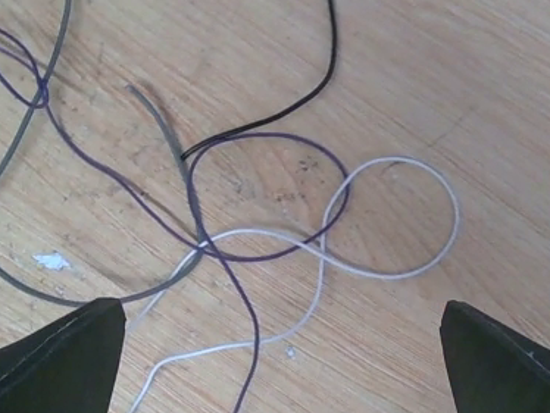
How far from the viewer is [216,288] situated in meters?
0.275

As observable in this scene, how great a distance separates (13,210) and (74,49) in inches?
3.31

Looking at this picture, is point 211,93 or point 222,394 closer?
point 222,394

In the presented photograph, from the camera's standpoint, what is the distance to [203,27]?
29.3 centimetres

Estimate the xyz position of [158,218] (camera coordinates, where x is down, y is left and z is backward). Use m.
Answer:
(0.006, 0.055, -0.277)

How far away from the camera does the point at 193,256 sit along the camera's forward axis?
278 millimetres

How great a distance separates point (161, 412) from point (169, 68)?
0.544 ft

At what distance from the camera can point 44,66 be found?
0.290m

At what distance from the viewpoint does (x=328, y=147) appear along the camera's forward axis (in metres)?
0.285

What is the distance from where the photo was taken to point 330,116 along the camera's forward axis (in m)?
0.287

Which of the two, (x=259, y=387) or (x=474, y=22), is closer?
(x=259, y=387)

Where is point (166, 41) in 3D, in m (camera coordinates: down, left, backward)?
(-0.081, 0.053, -0.292)

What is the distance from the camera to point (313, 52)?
0.292 meters

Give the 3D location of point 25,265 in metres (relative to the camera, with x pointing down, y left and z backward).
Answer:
(0.028, 0.118, -0.276)

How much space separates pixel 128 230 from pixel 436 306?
0.500 feet

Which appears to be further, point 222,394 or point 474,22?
point 474,22

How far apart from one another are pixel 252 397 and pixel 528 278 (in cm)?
14.6

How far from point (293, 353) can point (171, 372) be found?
58 millimetres

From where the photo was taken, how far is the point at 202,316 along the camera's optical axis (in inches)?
10.77

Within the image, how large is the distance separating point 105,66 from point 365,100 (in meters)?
0.129

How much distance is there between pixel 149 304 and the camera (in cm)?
27.4
